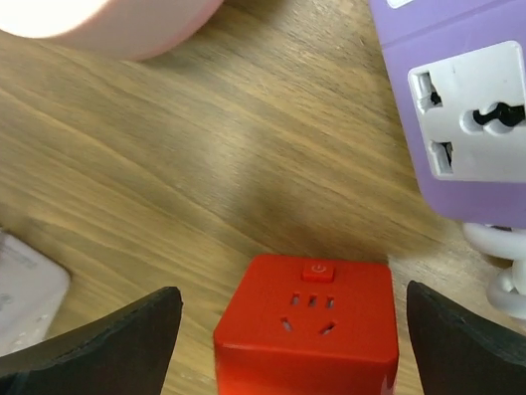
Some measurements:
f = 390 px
<question>Taking x as the pixel column, increasing rightward, which object would argmax over x return: the pink round socket or the red cube adapter?</question>
<answer>The red cube adapter</answer>
<question>Would pushing the red cube adapter away from the pink round socket send it rightward in this image?</question>
<answer>Yes</answer>
